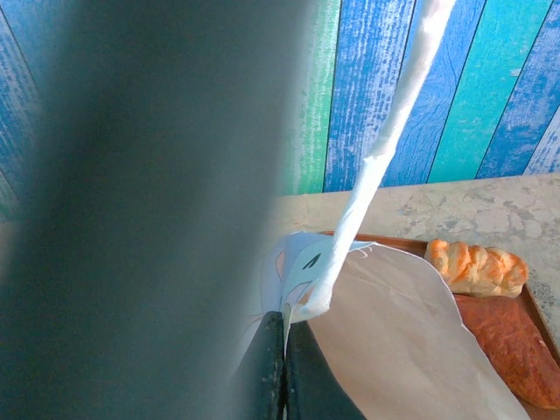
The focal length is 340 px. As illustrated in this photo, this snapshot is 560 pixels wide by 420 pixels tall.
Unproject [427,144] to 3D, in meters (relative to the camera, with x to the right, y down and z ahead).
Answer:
(0.240, -0.108, 0.561)

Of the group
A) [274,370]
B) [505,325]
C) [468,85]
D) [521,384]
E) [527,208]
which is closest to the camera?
[274,370]

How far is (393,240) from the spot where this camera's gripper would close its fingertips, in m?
0.411

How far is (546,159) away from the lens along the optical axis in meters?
0.615

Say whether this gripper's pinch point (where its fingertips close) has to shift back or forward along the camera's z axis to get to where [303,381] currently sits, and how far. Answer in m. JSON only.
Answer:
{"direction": "back", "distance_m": 0.036}

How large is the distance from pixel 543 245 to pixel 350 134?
32.0cm

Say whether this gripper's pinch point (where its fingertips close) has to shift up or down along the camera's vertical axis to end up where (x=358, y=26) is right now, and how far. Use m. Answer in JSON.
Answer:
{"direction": "up", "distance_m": 0.267}

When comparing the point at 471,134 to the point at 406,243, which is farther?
the point at 471,134

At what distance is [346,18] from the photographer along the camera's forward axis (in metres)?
0.424

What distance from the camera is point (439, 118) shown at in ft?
1.749

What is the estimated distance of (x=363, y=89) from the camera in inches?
19.11

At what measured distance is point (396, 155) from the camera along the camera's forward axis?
56.4cm

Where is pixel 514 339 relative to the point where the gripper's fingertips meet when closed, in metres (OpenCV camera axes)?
(0.225, 0.092, 0.231)

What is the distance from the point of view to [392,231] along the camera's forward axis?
0.503 metres

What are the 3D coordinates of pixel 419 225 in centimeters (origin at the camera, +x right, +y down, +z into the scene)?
(20.8, 2.2, 51.3)

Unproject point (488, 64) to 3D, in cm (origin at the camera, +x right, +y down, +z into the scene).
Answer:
(29.9, -21.1, 48.7)

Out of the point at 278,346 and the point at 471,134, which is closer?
the point at 278,346

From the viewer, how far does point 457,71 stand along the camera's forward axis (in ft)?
1.598

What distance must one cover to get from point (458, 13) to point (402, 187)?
0.260 m

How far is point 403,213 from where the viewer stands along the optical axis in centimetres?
53.3

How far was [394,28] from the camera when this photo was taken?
0.439 metres

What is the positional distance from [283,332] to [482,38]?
54.1cm

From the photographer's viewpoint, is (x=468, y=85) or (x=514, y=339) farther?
(x=468, y=85)

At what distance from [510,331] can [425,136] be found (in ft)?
1.061

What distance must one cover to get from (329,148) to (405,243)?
0.607 feet

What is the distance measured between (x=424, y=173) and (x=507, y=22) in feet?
0.794

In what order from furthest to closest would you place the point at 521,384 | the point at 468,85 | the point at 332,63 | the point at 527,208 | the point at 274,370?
the point at 527,208 > the point at 468,85 > the point at 332,63 > the point at 521,384 > the point at 274,370
